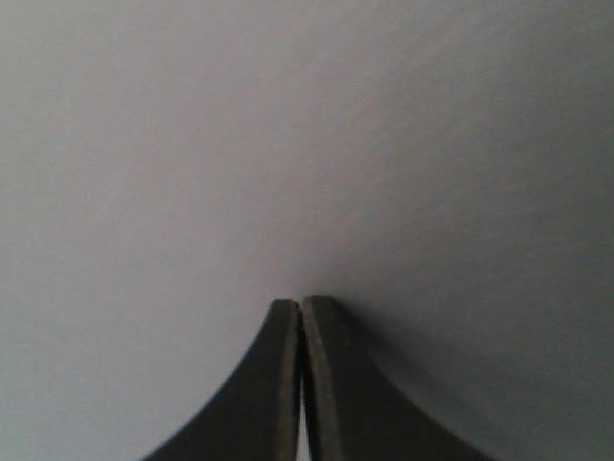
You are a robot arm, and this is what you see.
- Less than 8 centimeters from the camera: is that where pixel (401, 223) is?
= No.
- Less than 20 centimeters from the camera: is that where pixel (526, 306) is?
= Yes.
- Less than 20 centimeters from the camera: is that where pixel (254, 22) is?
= Yes.
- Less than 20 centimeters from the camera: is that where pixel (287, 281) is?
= Yes.
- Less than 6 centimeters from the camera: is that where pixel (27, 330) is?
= No.
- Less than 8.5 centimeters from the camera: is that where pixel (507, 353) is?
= No.
